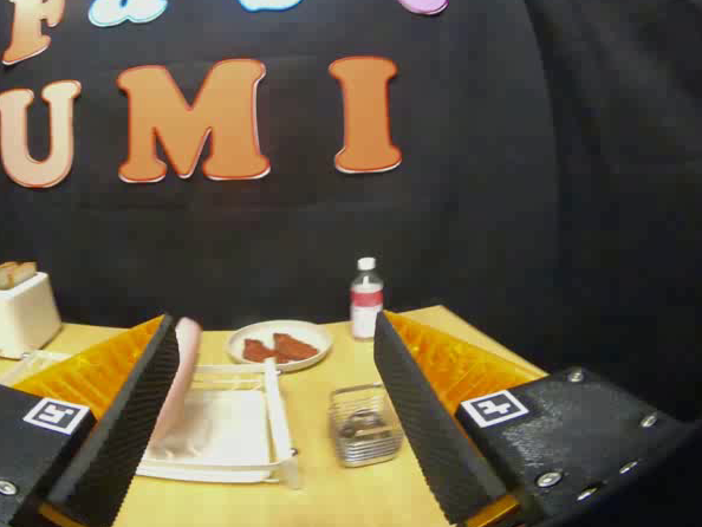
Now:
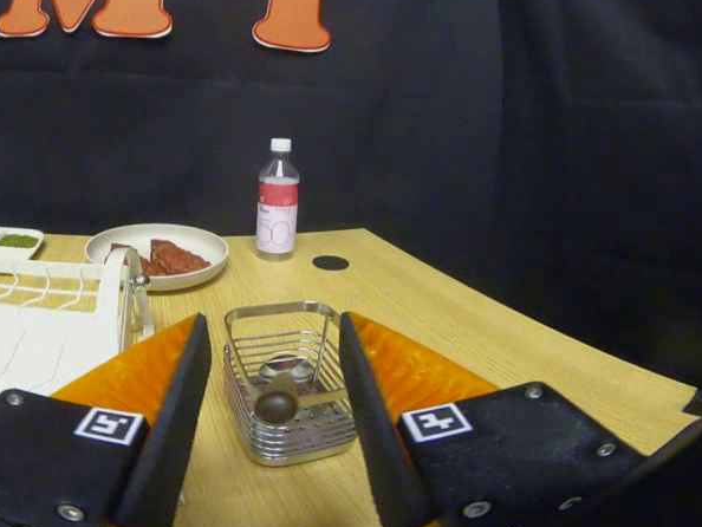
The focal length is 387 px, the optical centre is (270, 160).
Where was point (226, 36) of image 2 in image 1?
[313, 167]
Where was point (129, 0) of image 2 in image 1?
[230, 147]
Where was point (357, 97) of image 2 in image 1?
[428, 201]
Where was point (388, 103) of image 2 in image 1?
[455, 201]
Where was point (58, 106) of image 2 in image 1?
[186, 234]
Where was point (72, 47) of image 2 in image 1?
[189, 189]
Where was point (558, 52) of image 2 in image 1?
[601, 126]
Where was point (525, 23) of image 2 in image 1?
[570, 99]
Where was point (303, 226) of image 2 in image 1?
[391, 309]
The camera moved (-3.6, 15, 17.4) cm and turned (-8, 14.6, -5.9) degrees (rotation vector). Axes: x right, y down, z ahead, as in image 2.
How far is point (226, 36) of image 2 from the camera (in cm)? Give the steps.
Same point in image 1: (313, 167)
Lens distortion: too large to triangulate
Estimated depth: about 64.7 cm
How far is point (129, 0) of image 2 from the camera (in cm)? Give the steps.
Same point in image 1: (230, 147)
Lens distortion: too large to triangulate
Estimated depth: about 59.4 cm
